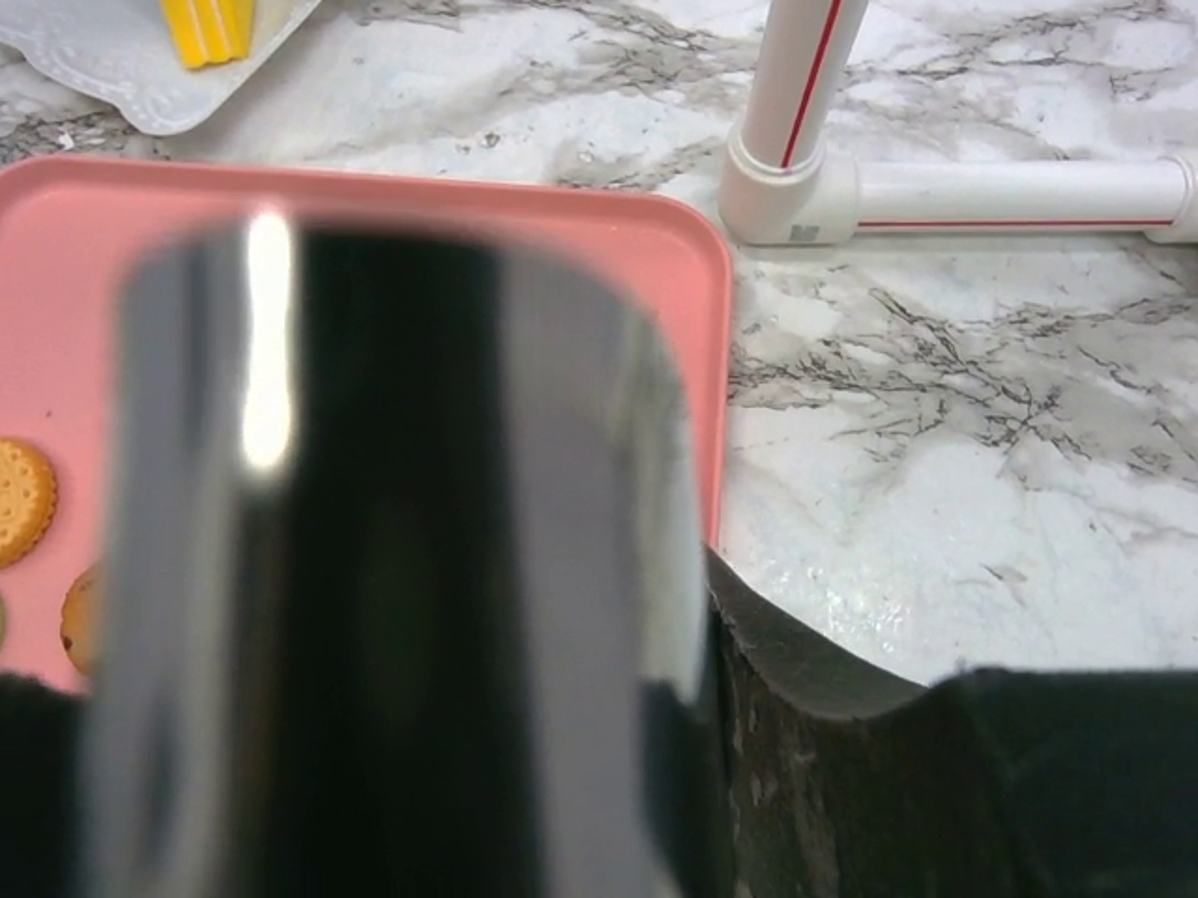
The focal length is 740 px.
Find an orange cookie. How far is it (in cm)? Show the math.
Location: (27, 476)
Edges: (29, 444), (29, 550)
Size in the image = 550 - 444 = 106 px
Real size ~ 3.9 cm
Depth = focal length * real size / size in the image = 740 * 3.9 / 106 = 27.2 cm
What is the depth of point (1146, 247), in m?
0.29
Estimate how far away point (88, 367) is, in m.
0.28
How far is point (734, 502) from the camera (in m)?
0.26
